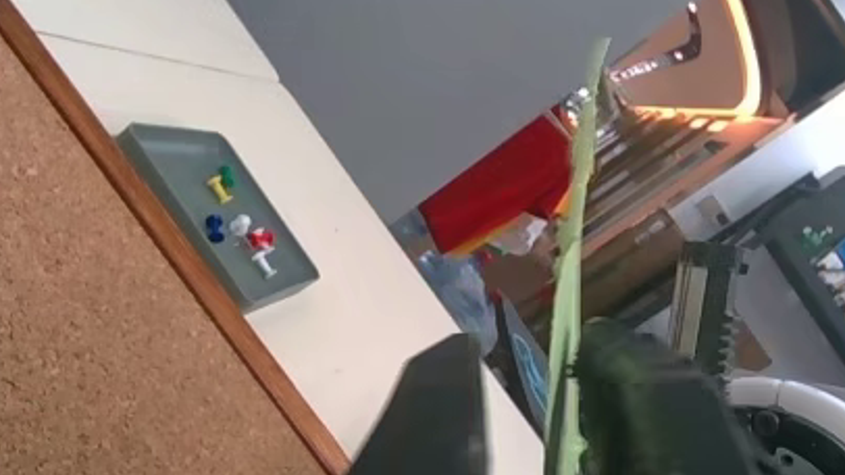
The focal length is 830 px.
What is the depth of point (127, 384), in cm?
23.3
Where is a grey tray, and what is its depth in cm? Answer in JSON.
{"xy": [184, 188], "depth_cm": 36.2}
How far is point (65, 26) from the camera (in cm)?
37.0
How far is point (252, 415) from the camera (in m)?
0.281
